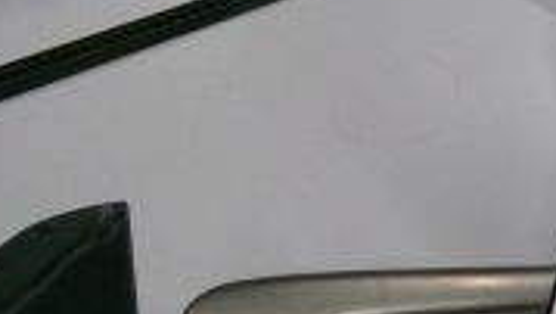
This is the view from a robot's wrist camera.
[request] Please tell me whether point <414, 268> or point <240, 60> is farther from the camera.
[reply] point <240, 60>
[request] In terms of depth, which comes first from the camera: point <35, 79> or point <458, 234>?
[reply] point <458, 234>
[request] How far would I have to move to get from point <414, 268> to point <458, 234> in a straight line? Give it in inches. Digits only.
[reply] 0.6
